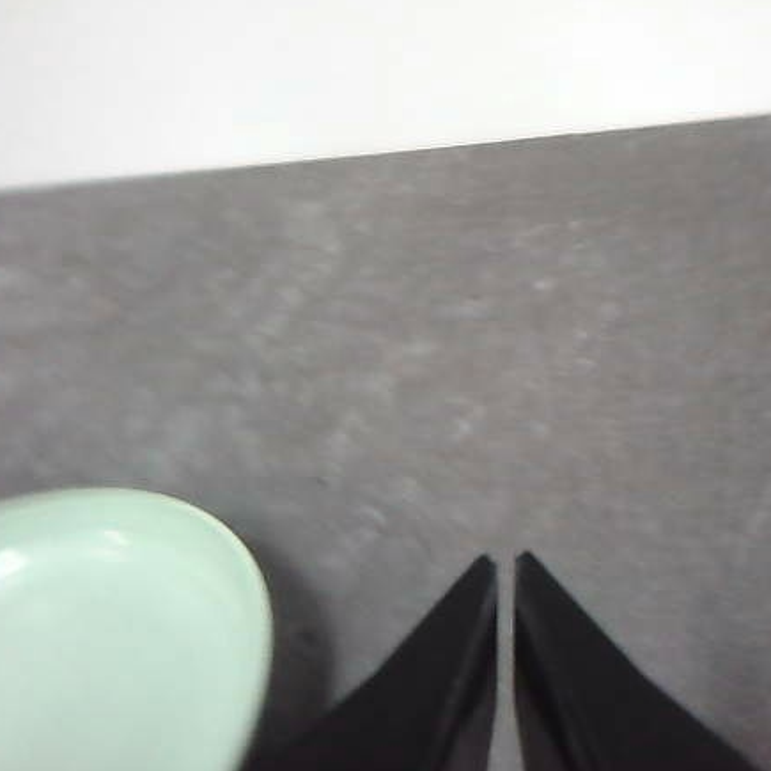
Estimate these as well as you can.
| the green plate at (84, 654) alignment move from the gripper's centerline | left: 0.145 metres, then down: 0.114 metres |
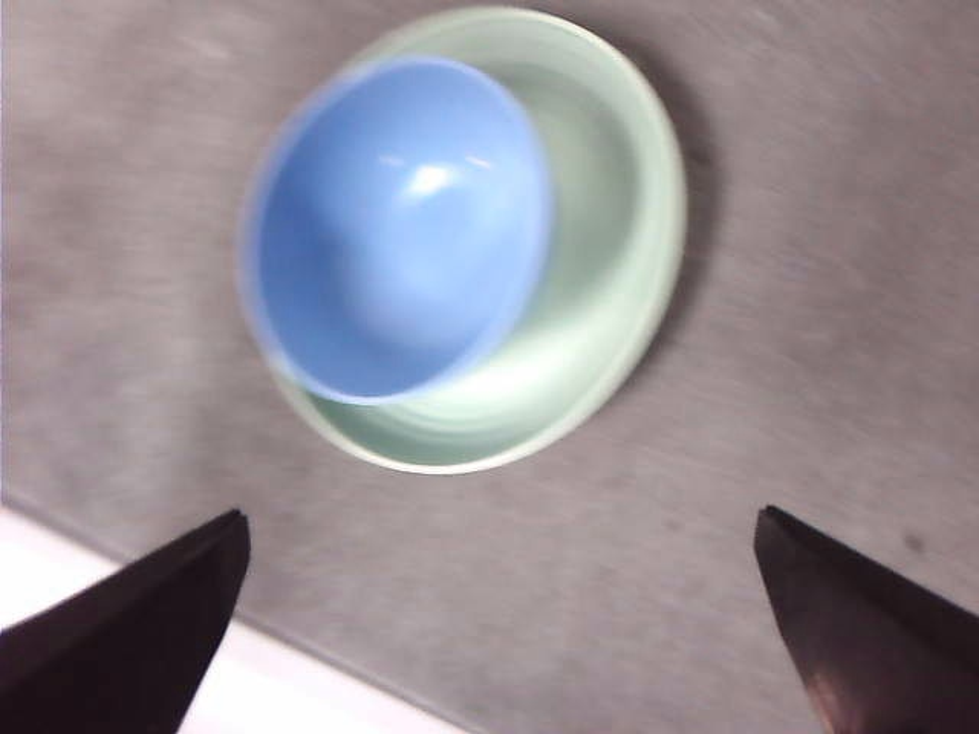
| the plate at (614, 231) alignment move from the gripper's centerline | right: 0.047 metres, then up: 0.020 metres |
